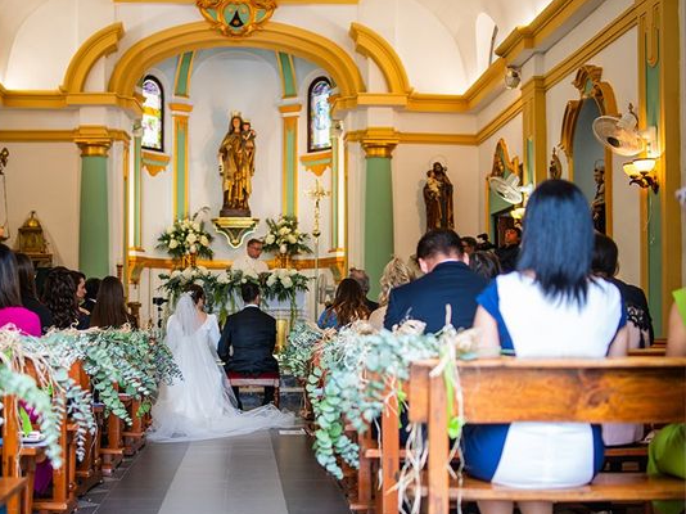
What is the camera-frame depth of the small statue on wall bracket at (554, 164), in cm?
1142.2
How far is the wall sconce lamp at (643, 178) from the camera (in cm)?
841.4
